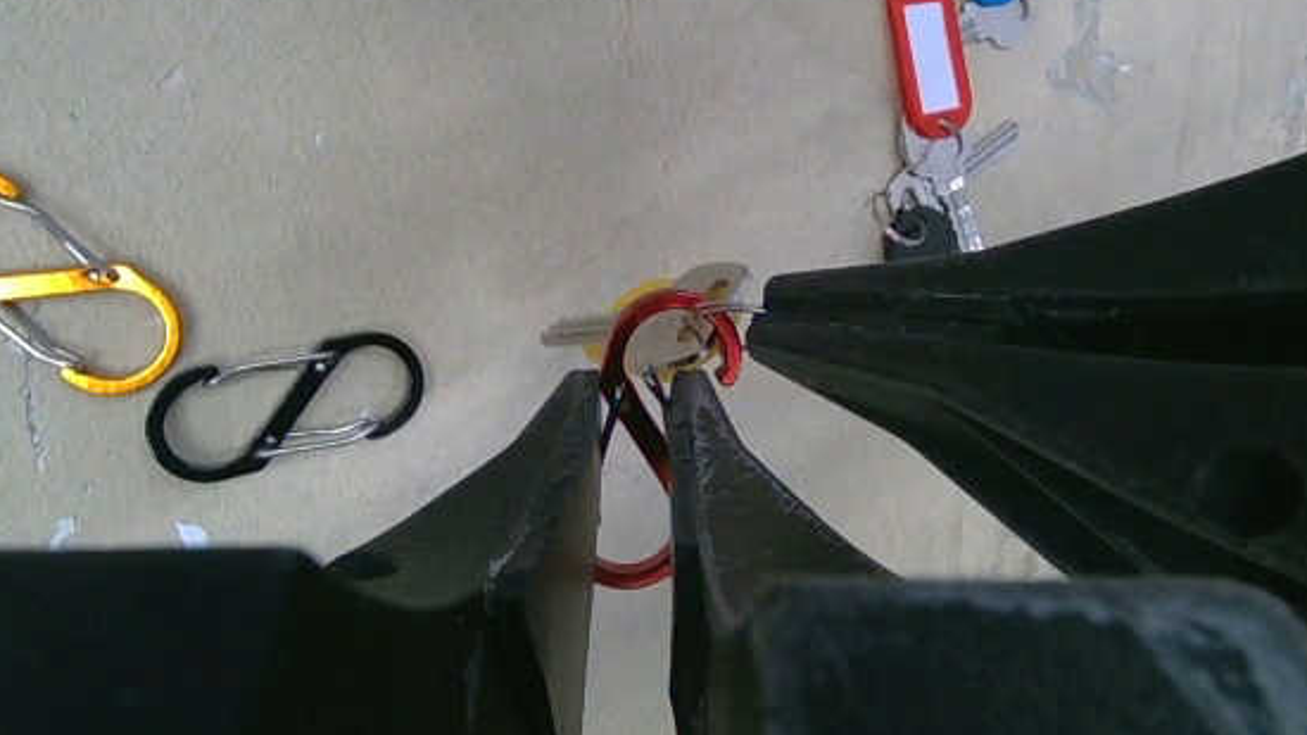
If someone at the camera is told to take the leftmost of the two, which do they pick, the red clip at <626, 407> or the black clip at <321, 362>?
the black clip
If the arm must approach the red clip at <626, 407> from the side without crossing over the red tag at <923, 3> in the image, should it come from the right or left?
left
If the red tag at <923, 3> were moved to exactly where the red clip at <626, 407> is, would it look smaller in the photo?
no
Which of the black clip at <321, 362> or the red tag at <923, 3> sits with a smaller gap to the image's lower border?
the black clip
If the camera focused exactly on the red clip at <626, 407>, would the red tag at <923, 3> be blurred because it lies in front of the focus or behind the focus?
behind the focus
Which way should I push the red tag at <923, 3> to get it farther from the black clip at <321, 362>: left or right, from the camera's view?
right
